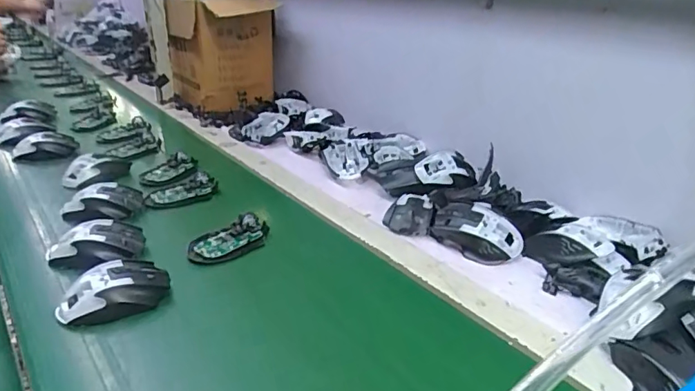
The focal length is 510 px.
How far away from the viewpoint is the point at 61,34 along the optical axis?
7.116 feet

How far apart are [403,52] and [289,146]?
0.33 m

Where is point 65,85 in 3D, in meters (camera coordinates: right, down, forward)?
(-0.802, -0.314, 1.452)

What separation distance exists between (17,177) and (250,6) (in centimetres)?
59.1

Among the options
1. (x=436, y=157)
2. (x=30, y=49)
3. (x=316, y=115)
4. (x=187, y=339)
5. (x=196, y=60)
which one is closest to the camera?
(x=187, y=339)

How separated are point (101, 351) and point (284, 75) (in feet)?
3.08

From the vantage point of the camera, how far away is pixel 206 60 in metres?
1.24

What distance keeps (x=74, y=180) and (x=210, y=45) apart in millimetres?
497

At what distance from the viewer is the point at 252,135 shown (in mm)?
1076

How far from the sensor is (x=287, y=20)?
1.20 m

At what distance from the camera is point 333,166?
3.080 ft

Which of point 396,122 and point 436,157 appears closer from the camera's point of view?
point 436,157

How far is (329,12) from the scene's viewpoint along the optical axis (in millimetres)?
1141

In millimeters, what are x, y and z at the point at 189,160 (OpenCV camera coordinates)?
(-294, -65, 949)

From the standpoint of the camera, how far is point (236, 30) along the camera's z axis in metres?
1.19

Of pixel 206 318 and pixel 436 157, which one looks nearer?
pixel 206 318

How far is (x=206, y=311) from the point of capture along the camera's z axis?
579 millimetres

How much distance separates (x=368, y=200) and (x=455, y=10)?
1.249 ft

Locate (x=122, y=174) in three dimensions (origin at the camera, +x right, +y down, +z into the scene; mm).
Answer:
(-395, -37, 896)

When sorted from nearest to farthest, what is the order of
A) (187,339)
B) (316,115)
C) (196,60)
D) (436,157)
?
(187,339)
(436,157)
(316,115)
(196,60)

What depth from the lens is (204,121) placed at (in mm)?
1176

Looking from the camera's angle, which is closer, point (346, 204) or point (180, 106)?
point (346, 204)

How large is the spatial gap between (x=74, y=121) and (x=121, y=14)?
1.12m
